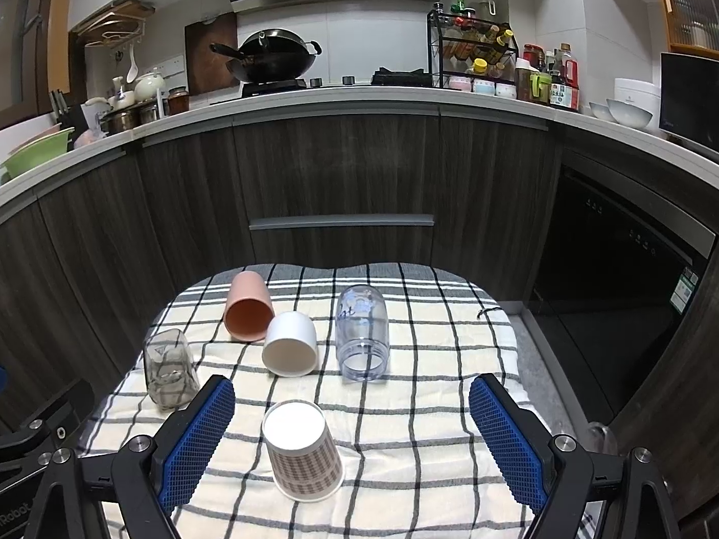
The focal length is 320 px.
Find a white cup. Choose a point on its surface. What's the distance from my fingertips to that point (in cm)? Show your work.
Where the fingertips would meet: pixel (354, 378), depth ≈ 12.9 cm
White cup: pixel (291, 349), depth ≈ 36.3 cm
Forward = object depth − fingertip depth = 36.3 − 12.9 = 23.4 cm
Right of the fingertips ≈ -7.2 cm
Down from the fingertips ≈ 3.2 cm
Distance = √(forward² + right² + down²) = √(23.4² + (-7.2)² + 3.2²) = 24.7 cm
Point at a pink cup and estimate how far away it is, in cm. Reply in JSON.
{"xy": [246, 319], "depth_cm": 44.7}
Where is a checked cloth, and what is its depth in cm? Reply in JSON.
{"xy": [424, 520], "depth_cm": 22.9}
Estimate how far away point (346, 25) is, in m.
1.00
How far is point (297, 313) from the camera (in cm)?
40.0
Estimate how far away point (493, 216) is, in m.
0.92
